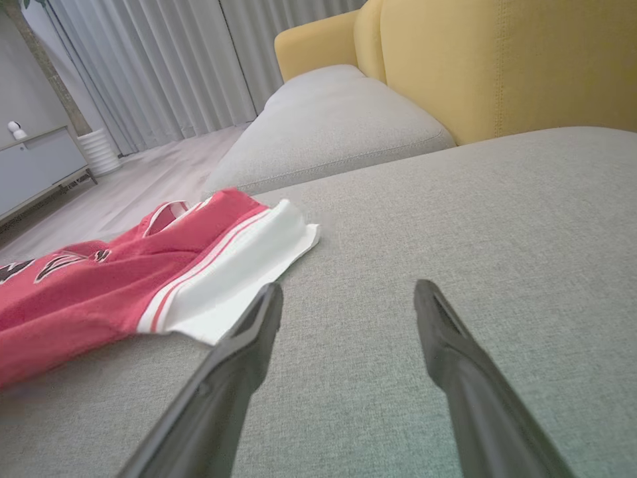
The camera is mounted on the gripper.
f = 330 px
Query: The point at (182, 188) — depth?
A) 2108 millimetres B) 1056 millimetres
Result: A) 2108 millimetres
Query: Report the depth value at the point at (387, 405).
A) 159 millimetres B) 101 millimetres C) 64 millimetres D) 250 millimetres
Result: A) 159 millimetres
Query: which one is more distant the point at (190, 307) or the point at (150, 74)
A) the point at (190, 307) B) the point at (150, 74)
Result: B) the point at (150, 74)
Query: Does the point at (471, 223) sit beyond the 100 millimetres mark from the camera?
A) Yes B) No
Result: A) Yes
